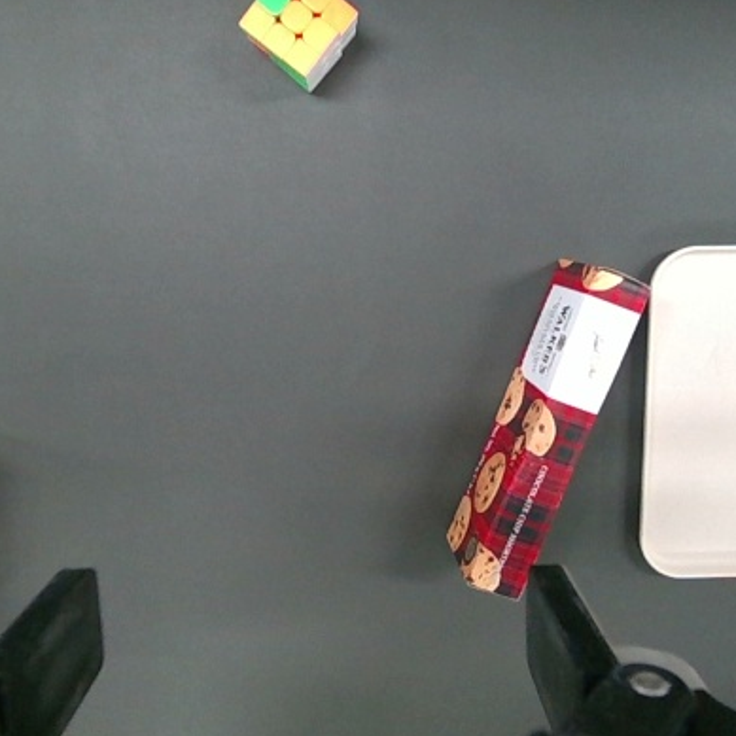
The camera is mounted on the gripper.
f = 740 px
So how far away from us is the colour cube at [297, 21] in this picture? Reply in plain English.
The camera is 0.477 m from the colour cube at [297, 21].

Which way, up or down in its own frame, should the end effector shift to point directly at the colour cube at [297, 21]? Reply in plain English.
In the end effector's frame, the vertical direction toward the colour cube at [297, 21] is up.

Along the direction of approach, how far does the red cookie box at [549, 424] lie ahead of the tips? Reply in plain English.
Roughly 0.314 m ahead of the tips.

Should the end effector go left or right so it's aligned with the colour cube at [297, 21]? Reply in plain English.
Should be left.

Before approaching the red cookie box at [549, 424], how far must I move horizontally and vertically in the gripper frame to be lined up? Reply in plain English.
Aligning the claw with the red cookie box at [549, 424] in gripper coordinates takes 0.138 m to the right and 0.061 m down.

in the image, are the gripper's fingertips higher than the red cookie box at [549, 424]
No.

